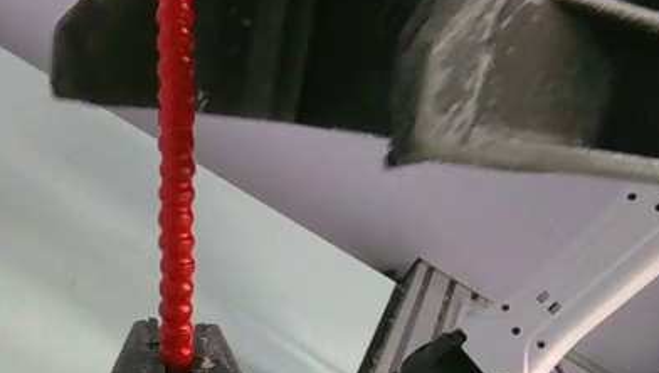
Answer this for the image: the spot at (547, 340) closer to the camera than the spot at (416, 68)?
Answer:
No.
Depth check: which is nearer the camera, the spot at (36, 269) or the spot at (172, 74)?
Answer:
The spot at (172, 74).
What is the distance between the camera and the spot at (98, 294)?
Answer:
62.5 cm.
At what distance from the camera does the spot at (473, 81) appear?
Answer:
9.0 cm.
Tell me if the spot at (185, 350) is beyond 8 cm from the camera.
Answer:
Yes.
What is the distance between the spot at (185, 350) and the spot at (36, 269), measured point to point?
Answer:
55.8 cm.
